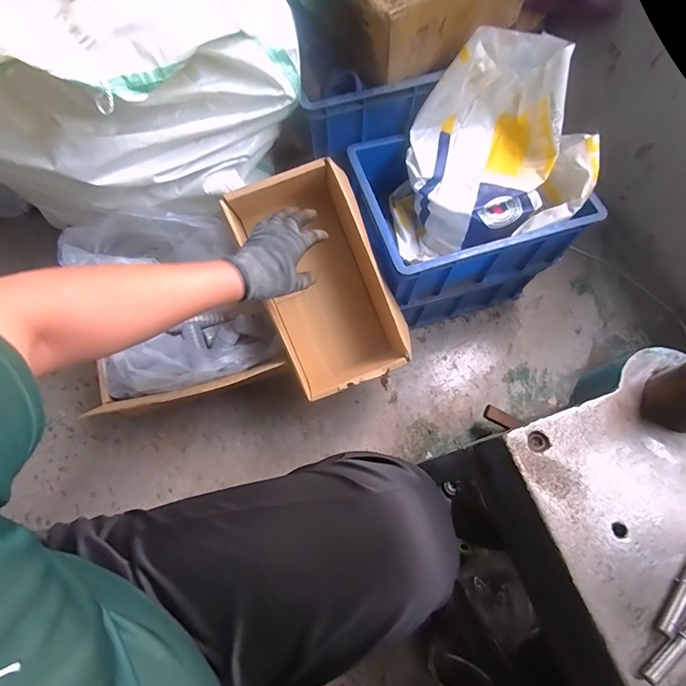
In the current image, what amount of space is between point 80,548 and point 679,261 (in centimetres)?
121.2

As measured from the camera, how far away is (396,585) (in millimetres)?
307

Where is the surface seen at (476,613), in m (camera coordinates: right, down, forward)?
(0.222, 0.450, 0.654)

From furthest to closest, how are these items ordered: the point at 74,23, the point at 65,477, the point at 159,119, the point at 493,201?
the point at 65,477 > the point at 493,201 > the point at 159,119 > the point at 74,23

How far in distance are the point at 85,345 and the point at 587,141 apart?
2.669 feet

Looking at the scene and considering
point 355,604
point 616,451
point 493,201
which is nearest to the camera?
point 355,604

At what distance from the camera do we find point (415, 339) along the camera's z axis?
908 mm

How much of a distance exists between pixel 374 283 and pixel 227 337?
0.940 feet

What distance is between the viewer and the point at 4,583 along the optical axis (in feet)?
0.631

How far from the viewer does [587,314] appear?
94.4 centimetres

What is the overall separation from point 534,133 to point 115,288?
2.437ft

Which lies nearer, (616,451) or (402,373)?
(616,451)

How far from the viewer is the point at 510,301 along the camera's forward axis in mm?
950

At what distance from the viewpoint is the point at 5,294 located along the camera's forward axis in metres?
0.342

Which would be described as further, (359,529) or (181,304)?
(181,304)

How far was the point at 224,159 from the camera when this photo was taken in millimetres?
660

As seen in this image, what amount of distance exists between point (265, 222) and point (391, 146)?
326 mm

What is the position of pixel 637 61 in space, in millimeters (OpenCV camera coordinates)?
(662, -632, 885)

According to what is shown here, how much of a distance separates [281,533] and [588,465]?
30.3 cm

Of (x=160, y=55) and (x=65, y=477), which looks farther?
(x=65, y=477)

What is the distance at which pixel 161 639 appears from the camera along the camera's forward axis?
0.302 meters

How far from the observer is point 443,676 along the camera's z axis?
2.103 ft

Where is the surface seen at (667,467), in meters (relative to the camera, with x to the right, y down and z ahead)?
(0.322, 0.124, 0.391)
